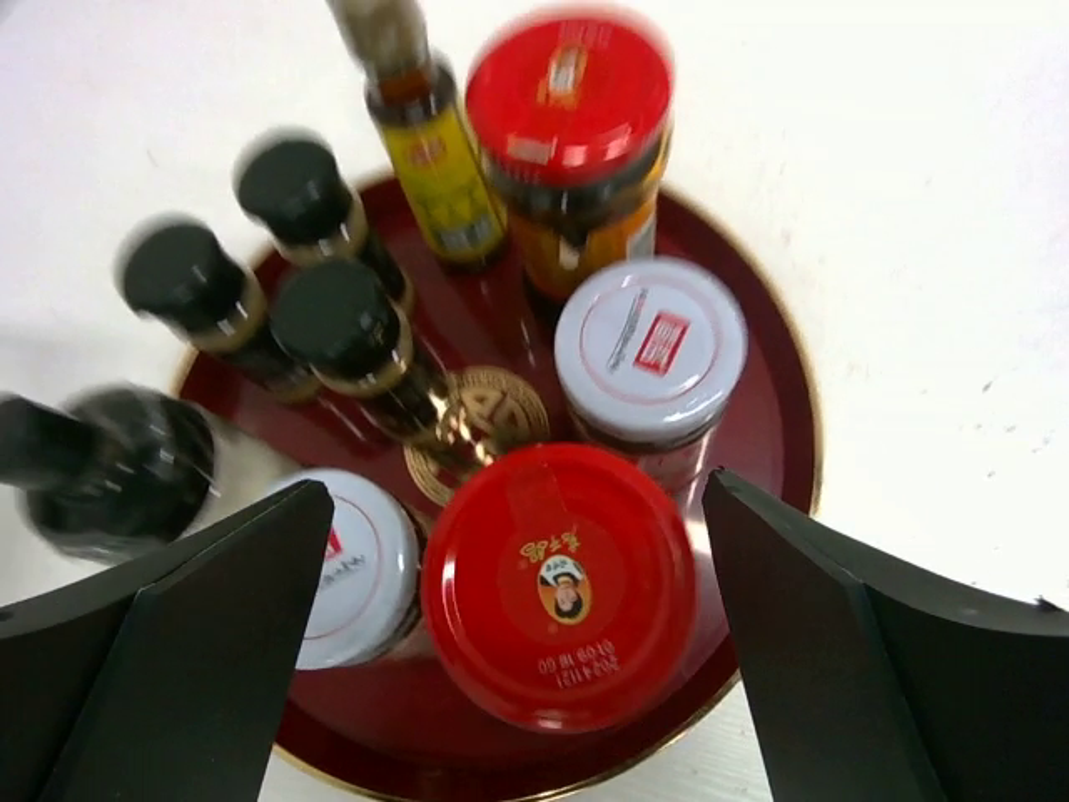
The white lid at pixel (x=652, y=333) and the black-capped bottle at pixel (x=291, y=187): distance? Tell me briefly. Answer: About 0.146 metres apart.
Which one's nearer, the red-lidded jar at pixel (x=558, y=593) or the black-capped bottle at pixel (x=291, y=187)? Answer in a sentence. Answer: That's the red-lidded jar.
Let me know whether the red-lidded jar at pixel (x=558, y=593) exceeds 0.1 metres in width. (Y/N) Answer: N.
What distance is the white lid at pixel (x=652, y=333) from the camera at? Tell me briefly. Answer: Estimated at 0.213 metres.
